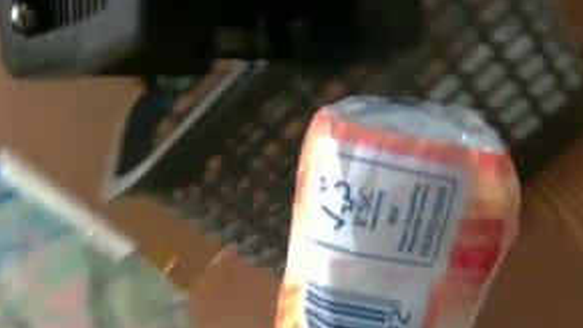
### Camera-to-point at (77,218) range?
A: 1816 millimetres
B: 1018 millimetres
B

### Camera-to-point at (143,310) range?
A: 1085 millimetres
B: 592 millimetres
A

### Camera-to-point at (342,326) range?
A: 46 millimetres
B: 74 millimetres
B

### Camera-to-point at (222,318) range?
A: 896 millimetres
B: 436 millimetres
A

